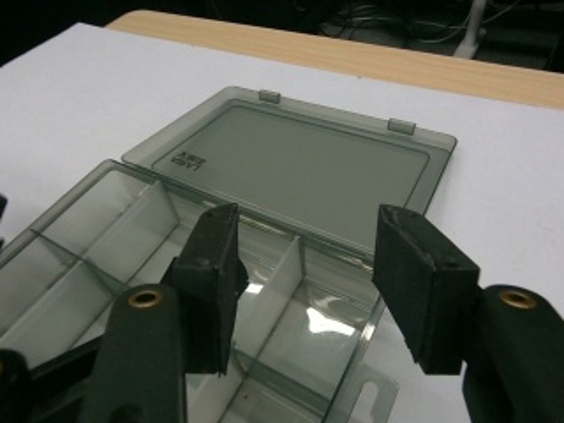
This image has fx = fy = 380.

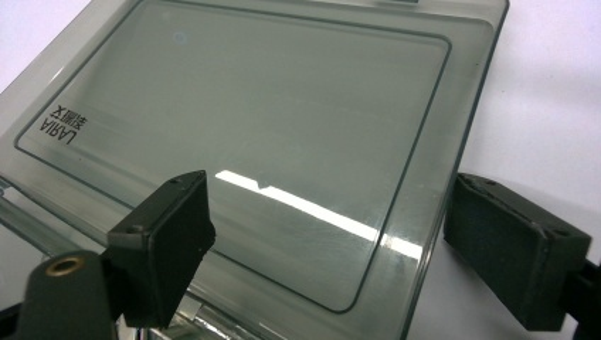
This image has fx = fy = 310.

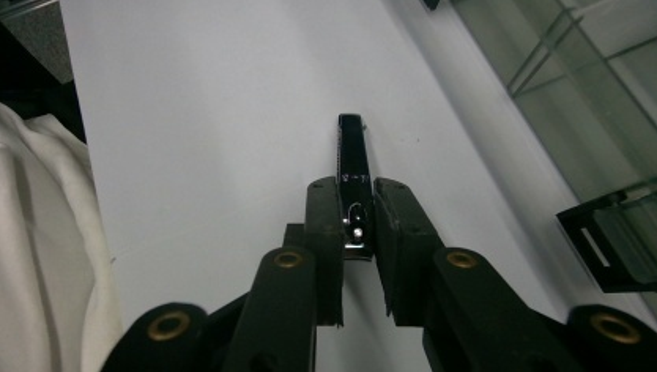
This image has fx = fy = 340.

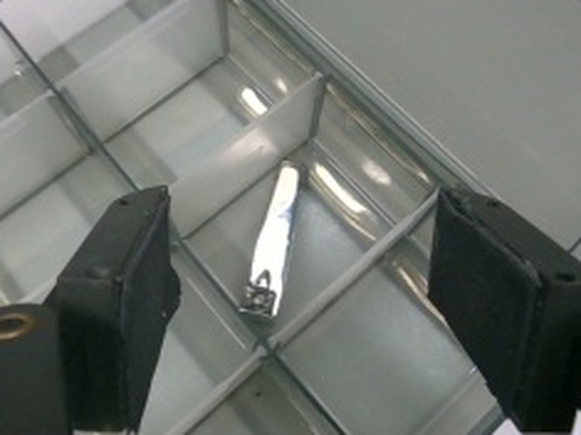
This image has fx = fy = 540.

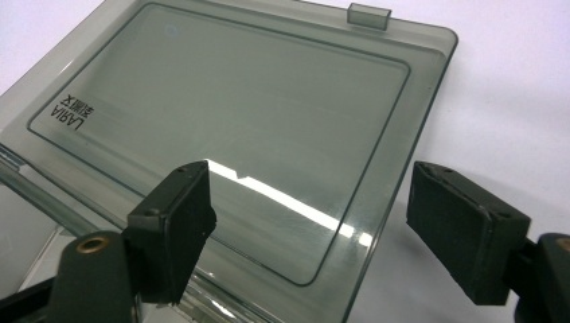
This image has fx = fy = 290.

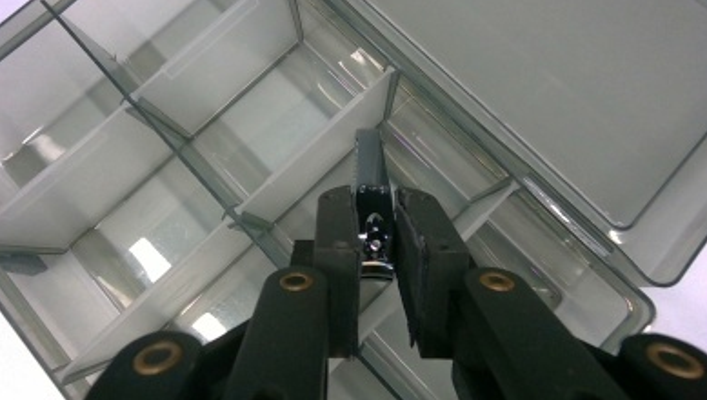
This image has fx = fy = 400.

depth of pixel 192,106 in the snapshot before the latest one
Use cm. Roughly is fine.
16 cm
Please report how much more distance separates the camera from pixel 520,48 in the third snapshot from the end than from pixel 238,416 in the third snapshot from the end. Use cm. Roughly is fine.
5 cm
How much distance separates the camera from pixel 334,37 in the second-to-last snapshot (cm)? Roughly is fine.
15 cm
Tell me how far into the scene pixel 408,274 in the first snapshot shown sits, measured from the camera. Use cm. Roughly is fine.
8 cm
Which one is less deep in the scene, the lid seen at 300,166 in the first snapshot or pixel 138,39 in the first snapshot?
The lid seen at 300,166 in the first snapshot
